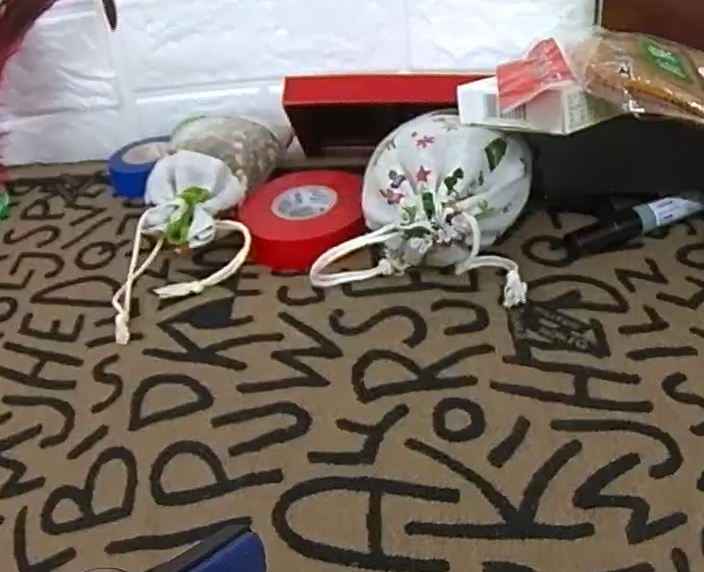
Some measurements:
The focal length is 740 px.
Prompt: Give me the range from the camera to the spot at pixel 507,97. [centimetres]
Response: 34.5 cm

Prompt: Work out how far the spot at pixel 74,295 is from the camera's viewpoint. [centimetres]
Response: 39.6 cm

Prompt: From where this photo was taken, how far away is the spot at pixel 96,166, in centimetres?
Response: 52.1 cm

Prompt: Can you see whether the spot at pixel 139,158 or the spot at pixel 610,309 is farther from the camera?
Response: the spot at pixel 139,158

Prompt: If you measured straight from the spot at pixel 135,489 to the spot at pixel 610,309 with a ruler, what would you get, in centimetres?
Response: 22.6 cm

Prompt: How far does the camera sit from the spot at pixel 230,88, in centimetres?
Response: 50.2 cm

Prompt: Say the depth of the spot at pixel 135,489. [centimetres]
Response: 28.2 cm

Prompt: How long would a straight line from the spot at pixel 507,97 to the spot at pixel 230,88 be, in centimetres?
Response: 22.7 cm

